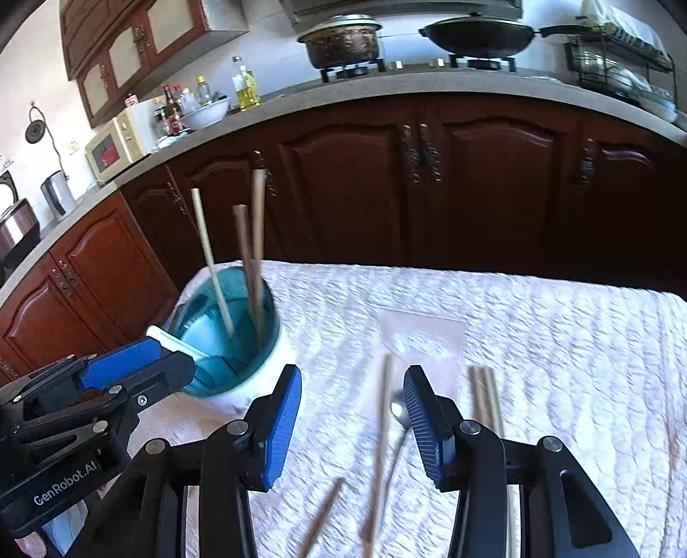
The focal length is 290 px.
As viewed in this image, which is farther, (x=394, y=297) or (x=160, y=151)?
(x=160, y=151)

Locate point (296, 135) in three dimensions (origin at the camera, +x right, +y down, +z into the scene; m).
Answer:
(-0.116, -0.361, 0.646)

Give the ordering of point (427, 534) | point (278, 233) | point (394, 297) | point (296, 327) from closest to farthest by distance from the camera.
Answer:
1. point (427, 534)
2. point (394, 297)
3. point (296, 327)
4. point (278, 233)

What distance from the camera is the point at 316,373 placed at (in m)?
0.317

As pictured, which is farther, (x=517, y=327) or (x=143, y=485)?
(x=517, y=327)

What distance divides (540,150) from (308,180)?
0.589 metres

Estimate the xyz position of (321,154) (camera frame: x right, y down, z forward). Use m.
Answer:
(-0.057, -0.314, 0.670)

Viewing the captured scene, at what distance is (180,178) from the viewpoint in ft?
2.673

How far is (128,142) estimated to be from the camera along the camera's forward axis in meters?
0.945

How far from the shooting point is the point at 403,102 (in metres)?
0.529

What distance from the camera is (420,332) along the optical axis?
1.016 feet

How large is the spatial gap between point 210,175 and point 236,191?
10.5 cm

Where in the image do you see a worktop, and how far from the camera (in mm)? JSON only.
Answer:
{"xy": [577, 343], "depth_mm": 232}

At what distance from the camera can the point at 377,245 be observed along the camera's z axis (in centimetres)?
80.7

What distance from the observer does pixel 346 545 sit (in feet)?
0.538

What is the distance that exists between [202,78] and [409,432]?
55.22 inches

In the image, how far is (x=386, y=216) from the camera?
2.426 feet

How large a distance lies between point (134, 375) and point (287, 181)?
719 millimetres
